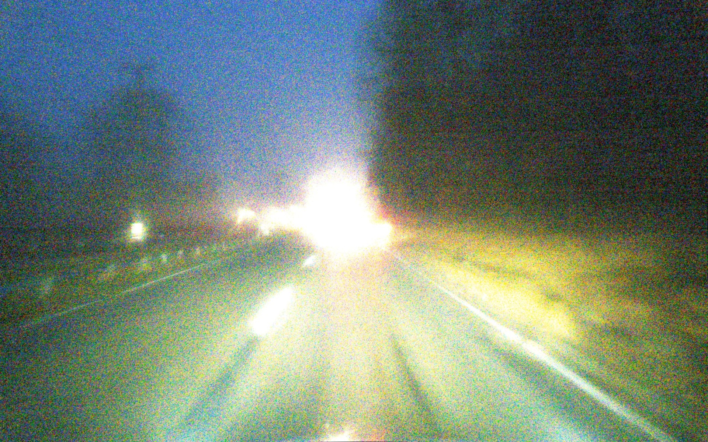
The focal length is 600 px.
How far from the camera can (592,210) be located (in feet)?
55.9

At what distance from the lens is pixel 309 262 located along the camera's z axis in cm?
2046

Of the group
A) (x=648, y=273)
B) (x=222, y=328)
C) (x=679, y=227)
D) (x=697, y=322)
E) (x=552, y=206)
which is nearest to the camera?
(x=697, y=322)

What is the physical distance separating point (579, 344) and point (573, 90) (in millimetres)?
16853

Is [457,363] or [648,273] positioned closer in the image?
[457,363]

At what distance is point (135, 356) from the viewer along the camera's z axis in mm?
6784

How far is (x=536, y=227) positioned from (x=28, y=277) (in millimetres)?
15651

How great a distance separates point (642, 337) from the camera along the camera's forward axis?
284 inches

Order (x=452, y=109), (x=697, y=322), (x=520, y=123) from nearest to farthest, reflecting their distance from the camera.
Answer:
(x=697, y=322) → (x=520, y=123) → (x=452, y=109)

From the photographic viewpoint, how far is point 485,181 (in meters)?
29.9

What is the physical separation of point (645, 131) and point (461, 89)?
16905 mm

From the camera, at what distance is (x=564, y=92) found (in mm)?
21913

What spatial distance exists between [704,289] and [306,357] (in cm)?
603

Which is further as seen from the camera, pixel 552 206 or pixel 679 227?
pixel 552 206

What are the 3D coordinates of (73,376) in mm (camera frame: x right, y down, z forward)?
(-2830, 1504, 5882)

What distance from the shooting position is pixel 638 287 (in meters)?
9.90

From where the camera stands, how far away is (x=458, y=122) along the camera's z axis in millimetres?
31312

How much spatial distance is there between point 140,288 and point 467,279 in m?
7.58

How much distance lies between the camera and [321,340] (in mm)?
7403

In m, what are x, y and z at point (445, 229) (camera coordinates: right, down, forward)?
(4.76, 0.62, 33.06)

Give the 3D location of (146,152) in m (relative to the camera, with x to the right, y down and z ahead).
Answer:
(-8.08, -2.34, 22.55)

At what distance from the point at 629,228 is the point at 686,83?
3.27 metres

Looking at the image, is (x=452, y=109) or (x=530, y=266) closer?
(x=530, y=266)
